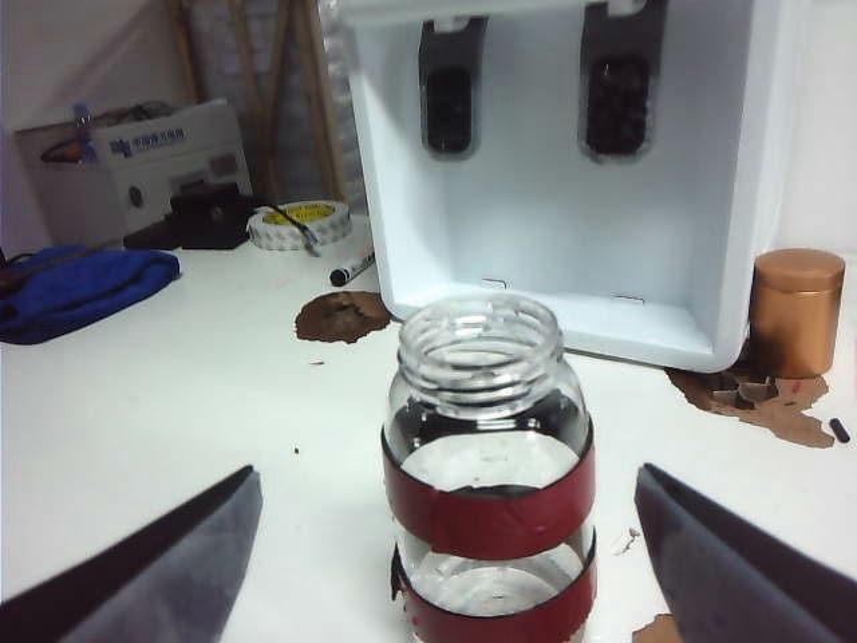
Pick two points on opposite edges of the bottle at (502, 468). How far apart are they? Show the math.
Actual size ≈ 6.0 cm
Edge pixels: (384, 468), (593, 468)
Size in the image = 593 − 384 = 209 px
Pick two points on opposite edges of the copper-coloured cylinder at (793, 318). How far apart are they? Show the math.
Actual size ≈ 7.7 cm
Edge pixels: (787, 379), (801, 249)
Size in the image = √((801 − 787)² + (379 − 249)²) = 131 px
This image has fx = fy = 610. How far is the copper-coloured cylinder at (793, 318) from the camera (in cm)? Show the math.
Depth = focal length × actual size ÷ size in the image = 610 × 7.7 ÷ 131 = 35.9 cm
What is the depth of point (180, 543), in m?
0.086
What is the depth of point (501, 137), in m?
0.407
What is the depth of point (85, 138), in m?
1.696
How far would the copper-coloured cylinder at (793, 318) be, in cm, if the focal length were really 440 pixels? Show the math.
Depth = focal length × actual size ÷ size in the image = 440 × 7.7 ÷ 131 = 25.9 cm
